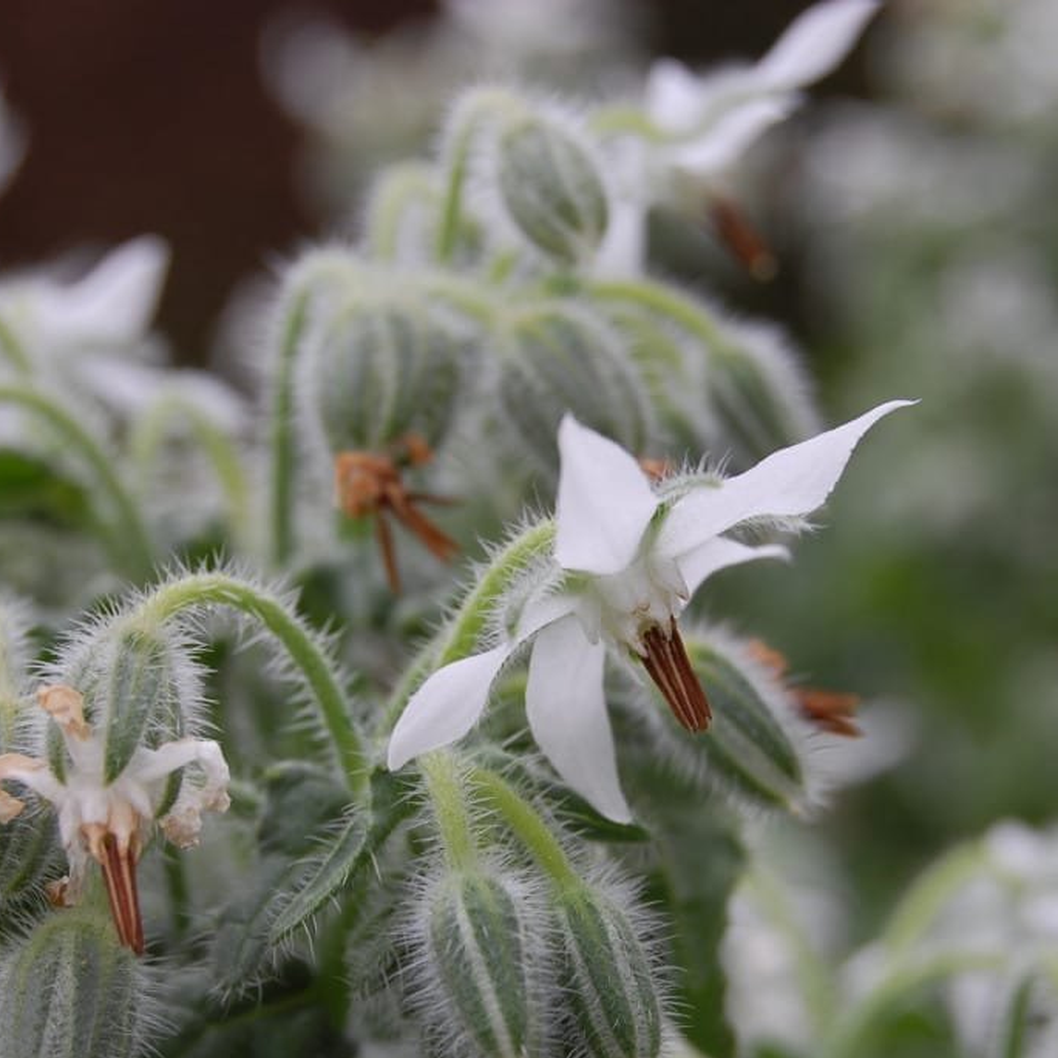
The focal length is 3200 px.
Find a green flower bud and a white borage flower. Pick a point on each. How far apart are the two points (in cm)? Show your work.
Green flower bud: at (479, 984), depth ≈ 13.8 cm
White borage flower: at (621, 596), depth ≈ 14.1 cm
Offset across the image ≈ 1.8 cm
Depth offset = 14.1 − 13.8 = 0.3 cm
Straight-line distance = √(offset across the image² + depth offset²) = √(1.8² + 0.3²) = 1.8 cm
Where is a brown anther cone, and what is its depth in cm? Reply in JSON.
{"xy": [121, 888], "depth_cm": 13.5}
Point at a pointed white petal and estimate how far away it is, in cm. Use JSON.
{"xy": [768, 485], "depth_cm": 13.8}
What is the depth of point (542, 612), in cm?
14.0
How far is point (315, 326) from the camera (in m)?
0.16
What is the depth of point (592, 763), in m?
0.14
